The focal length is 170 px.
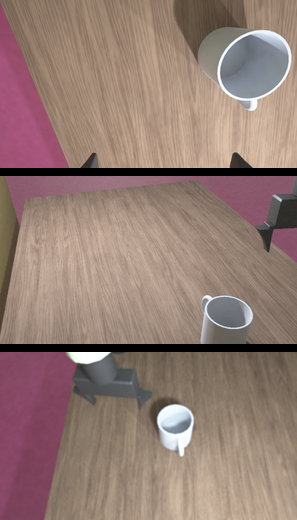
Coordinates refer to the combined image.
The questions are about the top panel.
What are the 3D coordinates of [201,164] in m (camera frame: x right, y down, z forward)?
(0.118, 0.179, 0.386)

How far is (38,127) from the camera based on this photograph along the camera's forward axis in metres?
1.42

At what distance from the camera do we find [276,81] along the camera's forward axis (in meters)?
0.23

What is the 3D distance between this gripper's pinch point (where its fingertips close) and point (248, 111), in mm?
281

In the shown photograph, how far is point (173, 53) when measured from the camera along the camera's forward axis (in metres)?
0.30

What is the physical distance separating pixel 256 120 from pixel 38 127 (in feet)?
5.16

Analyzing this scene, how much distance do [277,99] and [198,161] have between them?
0.661ft

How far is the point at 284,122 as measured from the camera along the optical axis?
1.148 ft

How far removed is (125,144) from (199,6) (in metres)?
0.29

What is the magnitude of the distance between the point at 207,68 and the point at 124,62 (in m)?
0.14

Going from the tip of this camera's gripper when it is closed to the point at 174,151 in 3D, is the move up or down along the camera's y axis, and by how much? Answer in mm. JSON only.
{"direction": "down", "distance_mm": 90}

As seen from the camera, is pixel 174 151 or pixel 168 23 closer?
pixel 168 23

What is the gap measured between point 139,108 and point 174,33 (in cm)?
15.0

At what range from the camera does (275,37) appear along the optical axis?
209mm

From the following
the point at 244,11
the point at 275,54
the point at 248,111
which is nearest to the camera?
the point at 275,54

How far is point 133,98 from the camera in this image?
32.9 cm

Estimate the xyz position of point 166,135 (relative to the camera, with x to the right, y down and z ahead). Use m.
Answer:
(0.037, 0.107, 0.359)

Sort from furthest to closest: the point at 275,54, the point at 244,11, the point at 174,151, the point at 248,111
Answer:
the point at 174,151 > the point at 248,111 > the point at 244,11 > the point at 275,54

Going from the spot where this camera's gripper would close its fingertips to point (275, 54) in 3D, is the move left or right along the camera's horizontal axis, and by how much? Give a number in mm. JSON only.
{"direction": "right", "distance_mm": 159}

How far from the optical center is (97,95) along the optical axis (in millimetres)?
327

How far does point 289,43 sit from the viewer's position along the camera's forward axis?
29.6 centimetres

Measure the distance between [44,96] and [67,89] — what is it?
0.155 ft

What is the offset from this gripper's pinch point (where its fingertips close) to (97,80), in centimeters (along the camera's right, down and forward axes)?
(-10.4, -6.3, 18.8)

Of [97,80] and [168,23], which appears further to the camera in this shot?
[97,80]

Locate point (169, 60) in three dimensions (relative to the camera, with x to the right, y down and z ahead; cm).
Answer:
(3.7, -4.1, 30.4)

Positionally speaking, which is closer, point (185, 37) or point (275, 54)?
point (275, 54)

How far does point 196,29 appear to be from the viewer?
287 mm
